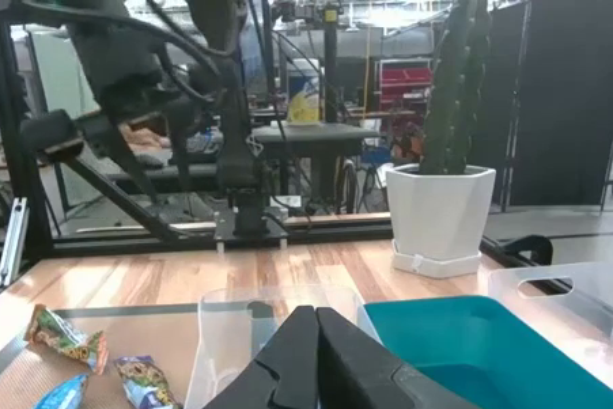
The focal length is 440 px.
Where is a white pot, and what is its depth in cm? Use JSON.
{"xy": [438, 203], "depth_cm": 58.8}
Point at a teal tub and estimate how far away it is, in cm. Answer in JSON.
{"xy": [458, 337], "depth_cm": 40.6}
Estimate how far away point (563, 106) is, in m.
3.29
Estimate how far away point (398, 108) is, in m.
3.29
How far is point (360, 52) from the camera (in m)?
3.18
